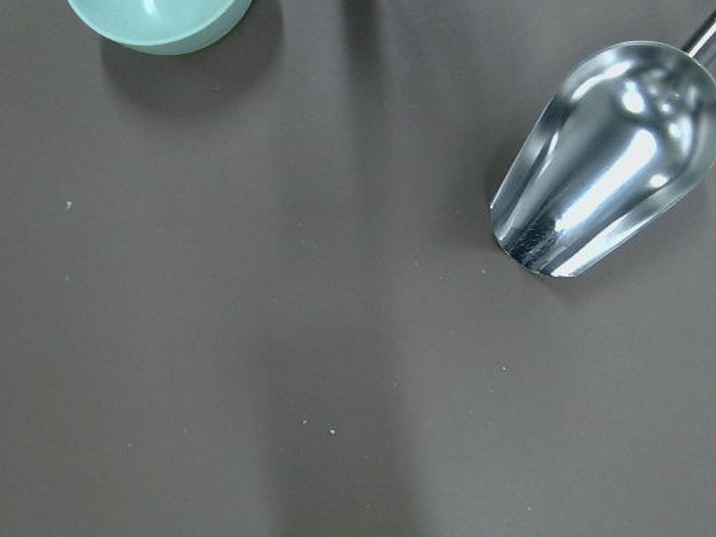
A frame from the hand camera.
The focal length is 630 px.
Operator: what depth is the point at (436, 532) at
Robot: around 397 mm
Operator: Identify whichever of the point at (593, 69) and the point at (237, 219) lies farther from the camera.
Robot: the point at (237, 219)
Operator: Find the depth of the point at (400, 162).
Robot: around 424 mm
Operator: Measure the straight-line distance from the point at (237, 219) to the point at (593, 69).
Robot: around 246 mm
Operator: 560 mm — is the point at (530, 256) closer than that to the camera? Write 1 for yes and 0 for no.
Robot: 1
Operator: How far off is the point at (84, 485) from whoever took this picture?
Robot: around 434 mm
